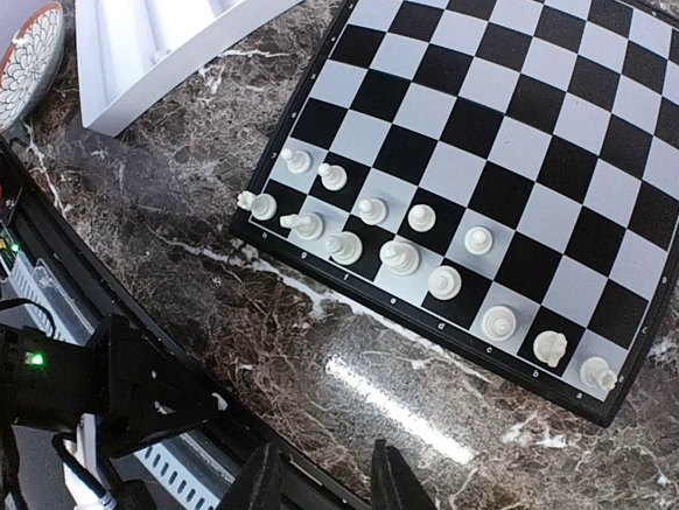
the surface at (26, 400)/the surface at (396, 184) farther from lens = surface at (396, 184)
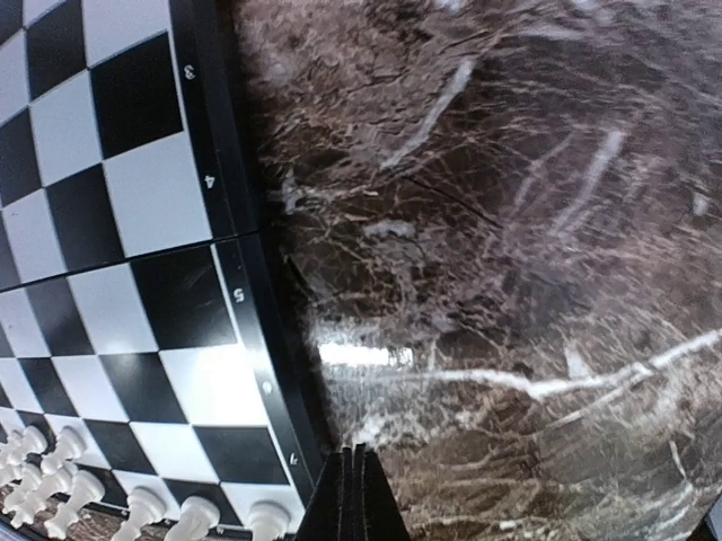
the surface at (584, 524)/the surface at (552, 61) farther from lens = surface at (584, 524)
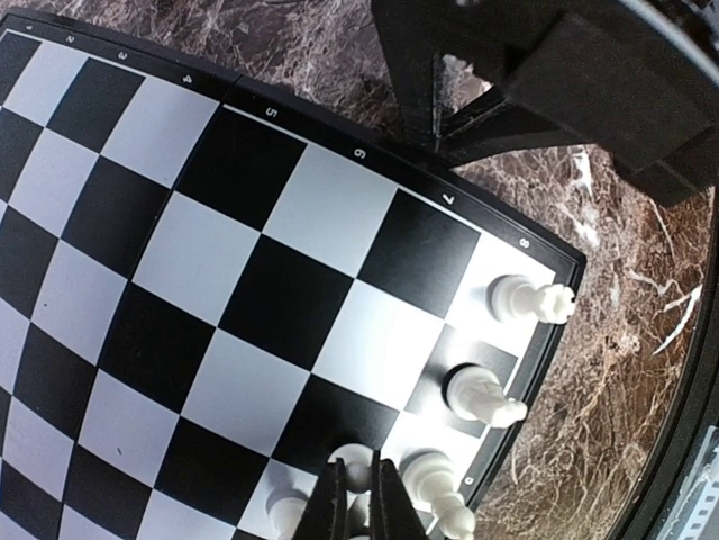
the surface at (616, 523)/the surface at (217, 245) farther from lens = surface at (616, 523)
